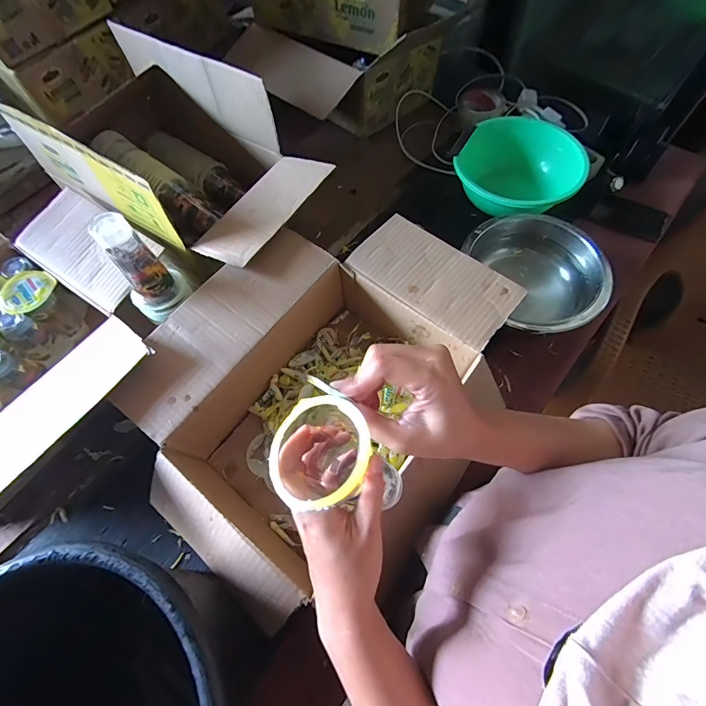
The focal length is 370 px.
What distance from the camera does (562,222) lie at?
620 mm

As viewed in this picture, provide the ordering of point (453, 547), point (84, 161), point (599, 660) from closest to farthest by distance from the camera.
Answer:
point (599, 660) < point (453, 547) < point (84, 161)

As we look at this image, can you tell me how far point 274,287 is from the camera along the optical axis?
0.514m

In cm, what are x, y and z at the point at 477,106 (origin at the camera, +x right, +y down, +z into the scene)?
(28.1, -55.5, 84.4)

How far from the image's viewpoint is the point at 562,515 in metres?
0.247

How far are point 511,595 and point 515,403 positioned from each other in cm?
37.9

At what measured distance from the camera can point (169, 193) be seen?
0.630 meters

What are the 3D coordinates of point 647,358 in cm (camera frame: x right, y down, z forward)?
(83.6, 1.6, 106.2)

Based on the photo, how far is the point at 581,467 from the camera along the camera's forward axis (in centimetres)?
26.2

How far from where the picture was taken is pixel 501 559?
0.273 metres

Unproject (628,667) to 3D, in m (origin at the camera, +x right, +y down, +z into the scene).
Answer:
(0.122, 0.140, 0.166)

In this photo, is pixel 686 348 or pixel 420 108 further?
pixel 686 348

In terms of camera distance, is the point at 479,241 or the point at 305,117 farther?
the point at 305,117

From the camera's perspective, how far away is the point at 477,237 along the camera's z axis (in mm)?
628

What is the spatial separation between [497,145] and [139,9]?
78.0 centimetres

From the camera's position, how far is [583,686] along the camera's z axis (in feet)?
0.519

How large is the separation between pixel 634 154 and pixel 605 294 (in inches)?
14.61

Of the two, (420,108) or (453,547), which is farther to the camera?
(420,108)

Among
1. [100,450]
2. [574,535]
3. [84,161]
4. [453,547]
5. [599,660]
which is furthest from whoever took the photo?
[100,450]

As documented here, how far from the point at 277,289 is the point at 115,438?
0.347 m

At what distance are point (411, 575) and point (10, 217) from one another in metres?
0.985

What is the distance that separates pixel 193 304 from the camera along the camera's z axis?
500mm

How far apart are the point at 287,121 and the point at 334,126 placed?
12.2 cm
